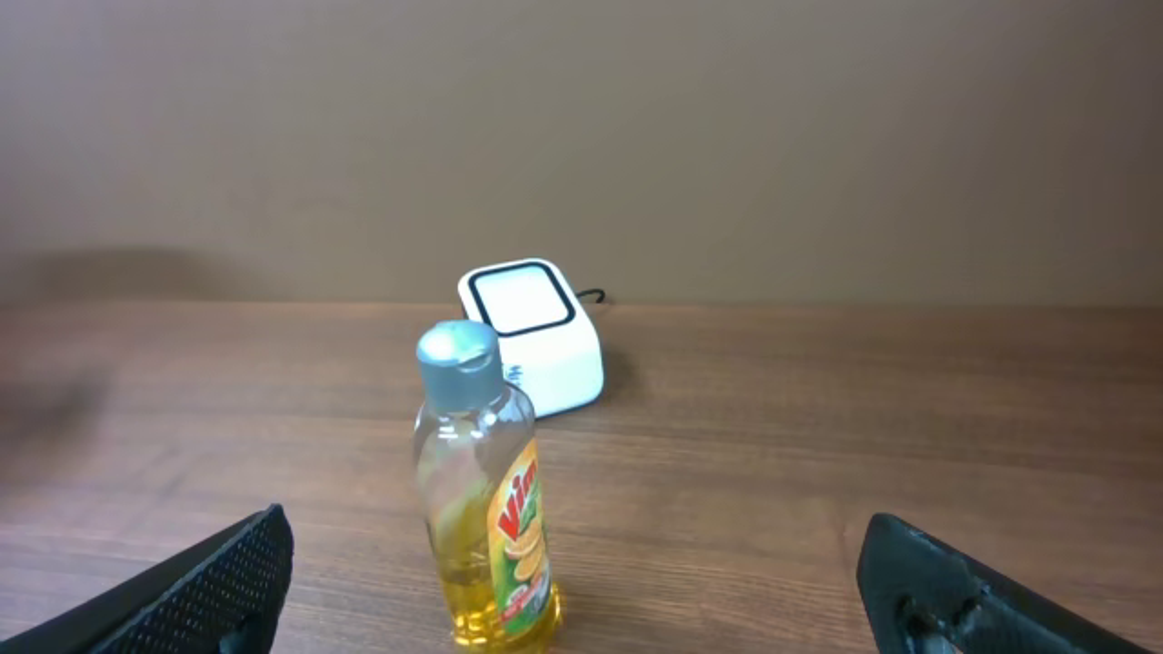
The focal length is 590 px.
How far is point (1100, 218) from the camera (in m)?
0.514
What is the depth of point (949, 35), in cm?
47.1
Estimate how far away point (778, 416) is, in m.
0.436
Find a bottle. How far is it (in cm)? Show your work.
Pixel: (475, 445)
Edges: (423, 497), (540, 480)
Span in pixels = √((540 - 423)² + (497 - 480)²) = 118 px
Actual span ≈ 4.7 cm
Depth = focal length · actual span / span in pixels = 590 · 4.7 / 118 = 23.5 cm
